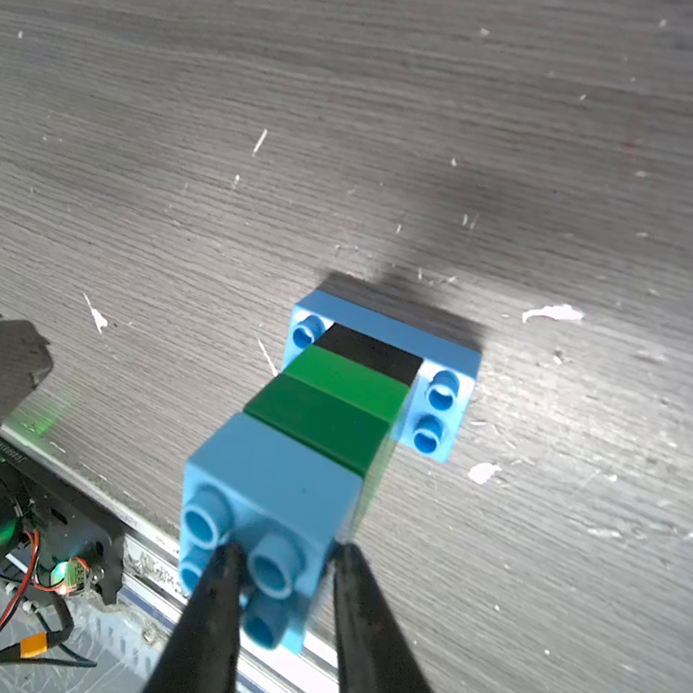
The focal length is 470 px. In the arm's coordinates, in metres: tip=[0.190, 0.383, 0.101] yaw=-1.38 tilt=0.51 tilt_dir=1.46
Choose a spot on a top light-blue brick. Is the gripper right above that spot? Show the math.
Top light-blue brick: pixel (266, 499)
Spot straight below the gripper: (299, 565)
Offset right in the picture ≈ -0.006 m
Offset up in the picture ≈ 0.015 m
Picture right, in the arm's axes = (cos(yaw), sin(yaw)) = (cos(-1.38), sin(-1.38)) = (0.190, -0.982)
Picture up, in the arm's axes = (-sin(yaw), cos(yaw)) = (0.982, 0.190)
Move = offset right × picture right + offset up × picture up = -0.006 × (0.190, -0.982) + 0.015 × (0.982, 0.190) = (0.014, 0.009) m
New position = tip + move = (0.190, 0.383) + (0.014, 0.009) = (0.204, 0.392) m
Distance to move = √(0.014² + 0.009²) = 0.017 m
Lined up (within 0.02 m)? 0.017 < 0.02, so yes
